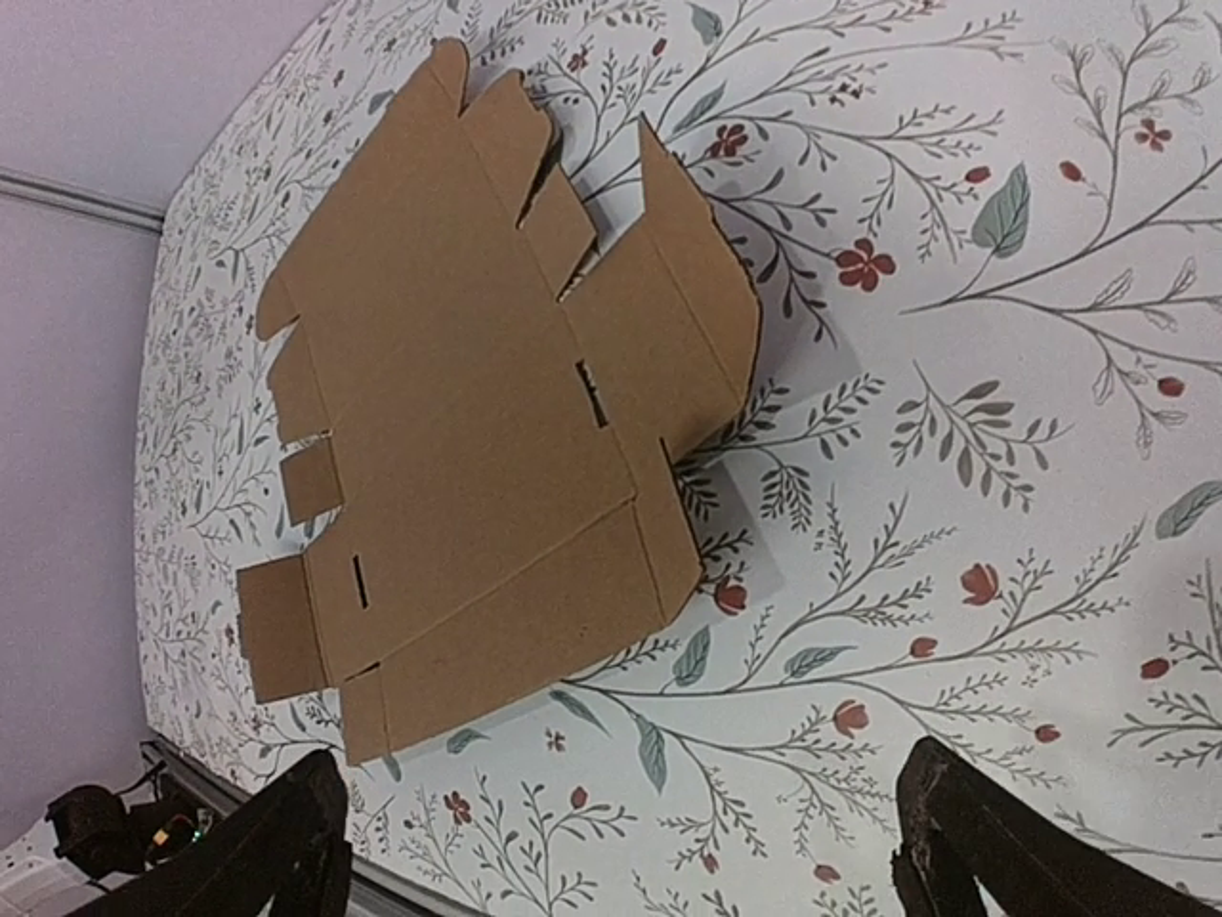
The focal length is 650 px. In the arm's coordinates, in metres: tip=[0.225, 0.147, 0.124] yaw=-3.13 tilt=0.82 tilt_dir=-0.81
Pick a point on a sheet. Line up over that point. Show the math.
Sheet: pixel (957, 514)
Going straight down, the gripper lands at: (840, 661)
Offset right in the image ~ 0.038 m
Offset up in the image ~ 0.044 m
Image right, in the arm's axes = (cos(yaw), sin(yaw)) = (cos(-3.13), sin(-3.13)) = (-1.000, -0.012)
Image up, in the arm's axes = (-sin(yaw), cos(yaw)) = (0.012, -1.000)
Move = offset right * image right + offset up * image up = 0.038 * (-1.000, -0.012) + 0.044 * (0.012, -1.000) = (-0.037, -0.044) m
Goal = tip + move = (0.225, 0.147) + (-0.037, -0.044) = (0.188, 0.103) m
Length of the move = sqrt((-0.037)**2 + (-0.044)**2) = 0.057 m
Lined up before moving (within 0.02 m)? 0.057 >= 0.02, so no
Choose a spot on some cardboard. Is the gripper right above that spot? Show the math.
Cardboard: pixel (493, 415)
Going straight down, the gripper lands at: (840, 661)
Offset right in the image ~ -0.144 m
Offset up in the image ~ 0.096 m
Image right, in the arm's axes = (cos(yaw), sin(yaw)) = (cos(-3.13), sin(-3.13)) = (-1.000, -0.012)
Image up, in the arm's axes = (-sin(yaw), cos(yaw)) = (0.012, -1.000)
Move = offset right * image right + offset up * image up = -0.144 * (-1.000, -0.012) + 0.096 * (0.012, -1.000) = (0.145, -0.094) m
Goal = tip + move = (0.225, 0.147) + (0.145, -0.094) = (0.370, 0.053) m
Length of the move = sqrt(0.145**2 + (-0.094)**2) = 0.173 m
Lined up (within 0.02 m)? 0.173 >= 0.02, so no
